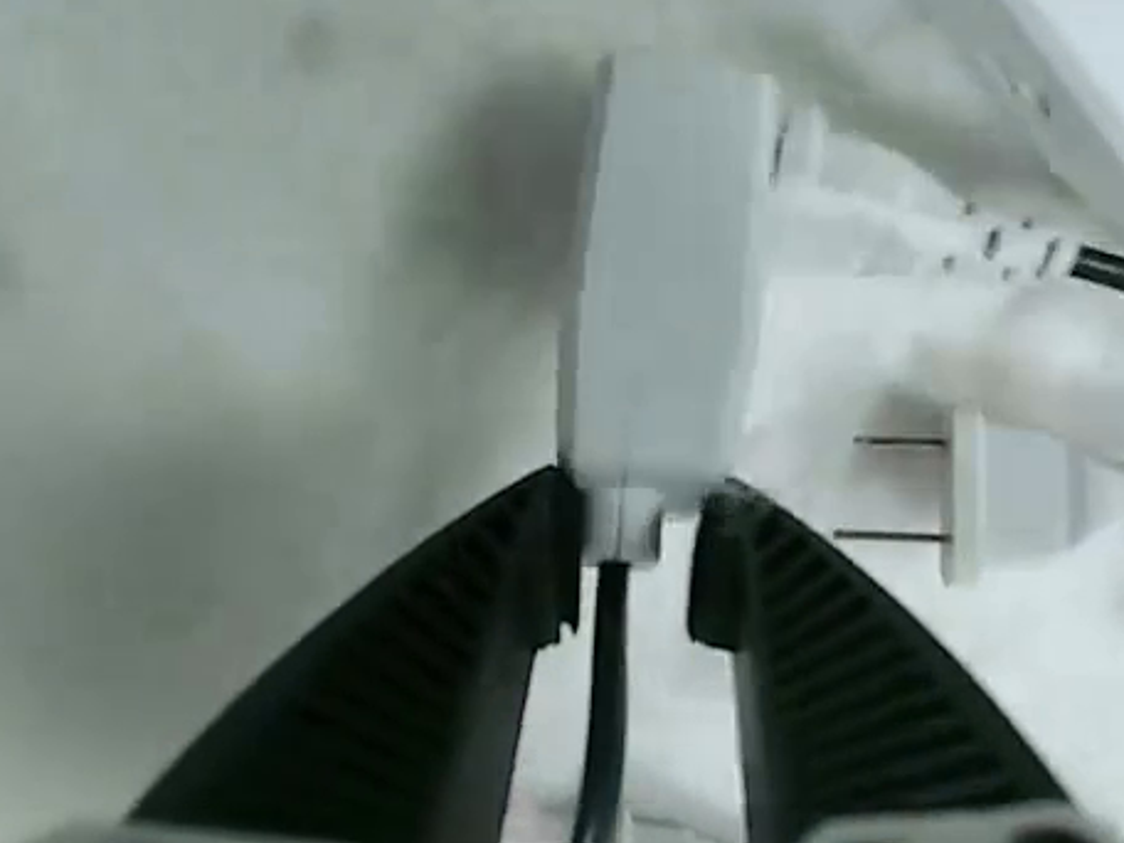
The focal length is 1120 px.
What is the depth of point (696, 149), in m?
0.132
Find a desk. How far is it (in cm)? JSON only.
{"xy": [240, 75], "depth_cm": 15.6}
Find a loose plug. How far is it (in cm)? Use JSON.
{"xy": [1026, 494], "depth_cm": 14.2}
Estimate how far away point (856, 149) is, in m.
0.140
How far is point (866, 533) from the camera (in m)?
0.162
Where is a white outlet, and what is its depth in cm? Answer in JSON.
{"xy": [661, 272], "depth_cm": 13.3}
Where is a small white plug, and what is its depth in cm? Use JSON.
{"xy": [619, 521], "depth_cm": 13.1}
